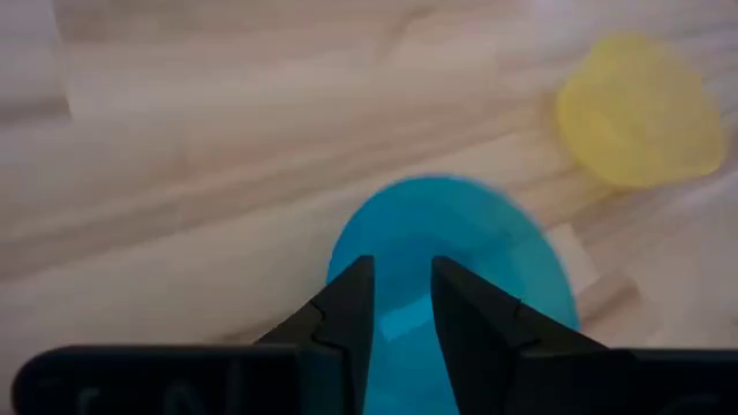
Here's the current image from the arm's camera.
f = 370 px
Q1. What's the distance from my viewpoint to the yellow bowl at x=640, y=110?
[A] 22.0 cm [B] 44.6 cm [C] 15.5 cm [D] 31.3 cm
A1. [D]

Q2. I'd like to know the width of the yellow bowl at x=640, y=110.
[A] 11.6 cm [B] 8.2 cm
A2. [A]

